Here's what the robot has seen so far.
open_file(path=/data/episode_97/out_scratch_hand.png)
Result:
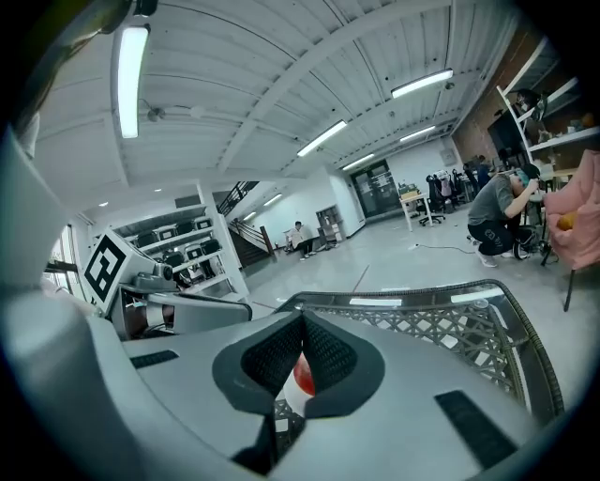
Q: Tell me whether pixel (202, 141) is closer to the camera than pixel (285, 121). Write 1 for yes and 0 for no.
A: 1
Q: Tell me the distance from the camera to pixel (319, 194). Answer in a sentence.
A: The range from the camera to pixel (319, 194) is 4.72 m.
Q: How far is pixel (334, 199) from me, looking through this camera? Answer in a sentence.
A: Pixel (334, 199) sits 4.56 m from the camera.
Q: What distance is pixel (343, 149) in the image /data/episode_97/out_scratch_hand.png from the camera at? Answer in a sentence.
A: Pixel (343, 149) in the image /data/episode_97/out_scratch_hand.png sits 4.16 m from the camera.
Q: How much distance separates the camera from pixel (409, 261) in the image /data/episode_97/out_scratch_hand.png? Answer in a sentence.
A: The camera's distance to pixel (409, 261) in the image /data/episode_97/out_scratch_hand.png comes out to 1.69 m.
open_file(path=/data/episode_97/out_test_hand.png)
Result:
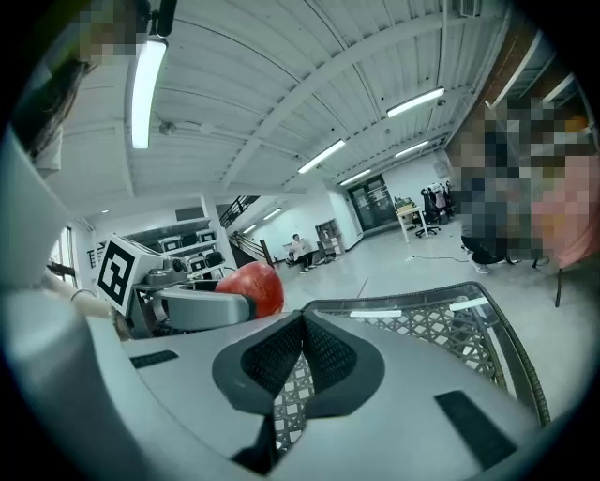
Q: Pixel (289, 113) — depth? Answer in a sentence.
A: Pixel (289, 113) has a depth from the camera of 1.88 m.
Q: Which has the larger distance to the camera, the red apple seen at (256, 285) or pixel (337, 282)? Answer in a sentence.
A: Depth comparison of the red apple seen at (256, 285) and pixel (337, 282): the farther is pixel (337, 282).
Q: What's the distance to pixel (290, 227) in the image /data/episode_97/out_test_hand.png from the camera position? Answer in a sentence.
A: In camera coordinates, pixel (290, 227) in the image /data/episode_97/out_test_hand.png has a depth of 5.33 m.
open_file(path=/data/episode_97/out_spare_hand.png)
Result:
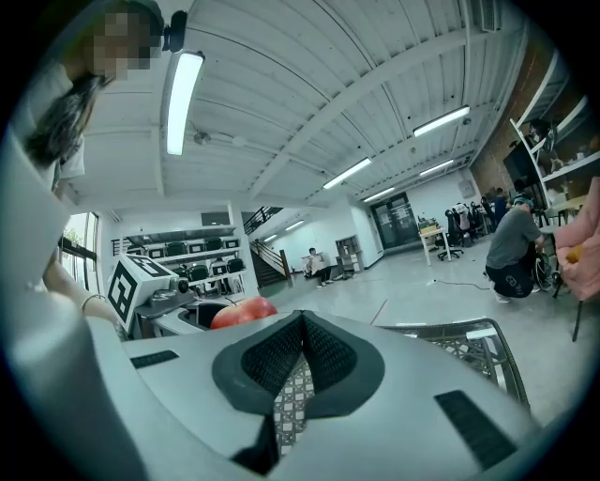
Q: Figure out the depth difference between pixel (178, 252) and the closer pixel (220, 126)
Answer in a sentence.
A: With pixel (220, 126) set to zero depth, pixel (178, 252) sits at 0.31 m.
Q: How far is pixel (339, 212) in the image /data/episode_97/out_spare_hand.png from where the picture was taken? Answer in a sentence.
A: The camera depth at pixel (339, 212) in the image /data/episode_97/out_spare_hand.png is 4.92 m.
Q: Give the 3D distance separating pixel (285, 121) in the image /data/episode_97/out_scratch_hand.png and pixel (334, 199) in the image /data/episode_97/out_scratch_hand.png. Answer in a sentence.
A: The distance from pixel (285, 121) in the image /data/episode_97/out_scratch_hand.png to pixel (334, 199) in the image /data/episode_97/out_scratch_hand.png is 2.88 m.
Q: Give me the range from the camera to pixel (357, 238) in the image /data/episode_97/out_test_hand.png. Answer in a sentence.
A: The estimated depth of pixel (357, 238) in the image /data/episode_97/out_test_hand.png from the camera is 5.40 m.
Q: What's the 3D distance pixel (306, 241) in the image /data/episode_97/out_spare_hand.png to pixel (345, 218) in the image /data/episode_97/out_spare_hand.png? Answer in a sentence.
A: The actual distance between pixel (306, 241) in the image /data/episode_97/out_spare_hand.png and pixel (345, 218) in the image /data/episode_97/out_spare_hand.png is close to 1.75 m.
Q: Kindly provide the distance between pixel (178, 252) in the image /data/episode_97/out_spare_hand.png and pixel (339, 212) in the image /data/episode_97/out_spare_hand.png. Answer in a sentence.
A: The 3D distance between pixel (178, 252) in the image /data/episode_97/out_spare_hand.png and pixel (339, 212) in the image /data/episode_97/out_spare_hand.png comes to 4.69 m.
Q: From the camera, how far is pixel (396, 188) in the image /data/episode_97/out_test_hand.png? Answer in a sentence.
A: As far as I can tell, pixel (396, 188) in the image /data/episode_97/out_test_hand.png is 4.77 m from the camera.
